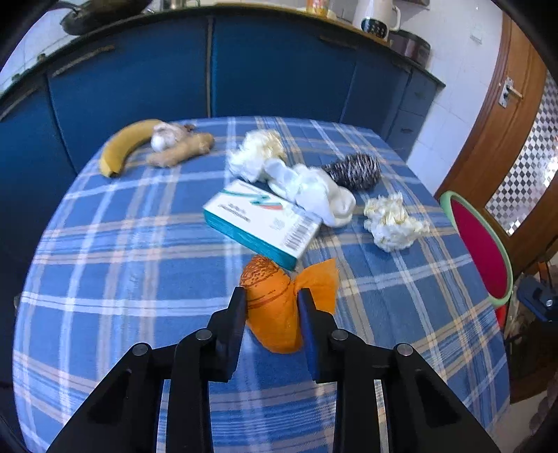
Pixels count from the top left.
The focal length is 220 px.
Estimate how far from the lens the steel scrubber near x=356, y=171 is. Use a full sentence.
Measured from the camera, the steel scrubber near x=356, y=171 is 21.9 centimeters away.
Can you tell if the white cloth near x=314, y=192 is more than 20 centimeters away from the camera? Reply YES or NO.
NO
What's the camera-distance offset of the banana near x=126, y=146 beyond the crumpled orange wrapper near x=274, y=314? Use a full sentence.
Behind the crumpled orange wrapper near x=274, y=314, at a greater camera distance, sits the banana near x=126, y=146, by 12.2 centimeters.
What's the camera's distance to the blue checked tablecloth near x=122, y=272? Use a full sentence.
The distance between the lens and the blue checked tablecloth near x=122, y=272 is 14.5 centimeters.
